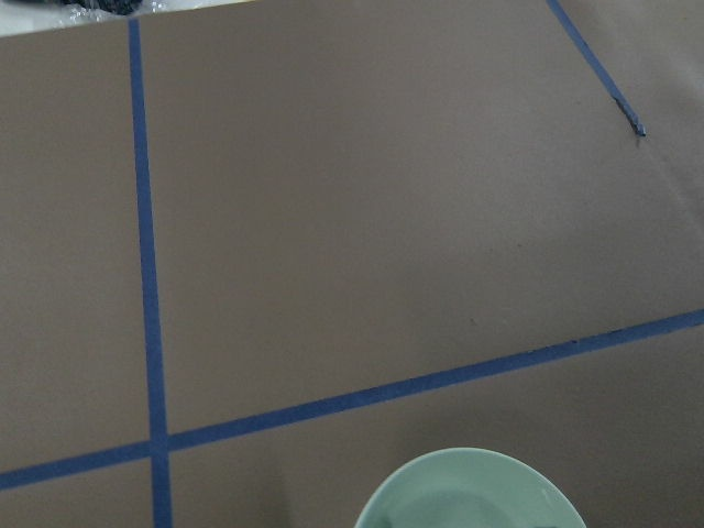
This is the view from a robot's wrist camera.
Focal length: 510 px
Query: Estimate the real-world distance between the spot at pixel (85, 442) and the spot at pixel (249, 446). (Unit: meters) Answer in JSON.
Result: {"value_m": 0.095}
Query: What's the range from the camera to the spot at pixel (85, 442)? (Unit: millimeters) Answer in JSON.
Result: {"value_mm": 295}
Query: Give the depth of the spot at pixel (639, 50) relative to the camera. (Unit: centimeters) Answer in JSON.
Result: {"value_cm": 46.9}
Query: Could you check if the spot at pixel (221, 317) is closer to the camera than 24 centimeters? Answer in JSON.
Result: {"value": false}
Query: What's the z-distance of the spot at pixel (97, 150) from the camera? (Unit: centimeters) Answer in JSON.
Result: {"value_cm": 39.8}
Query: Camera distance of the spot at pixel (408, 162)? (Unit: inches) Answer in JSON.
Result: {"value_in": 15.8}
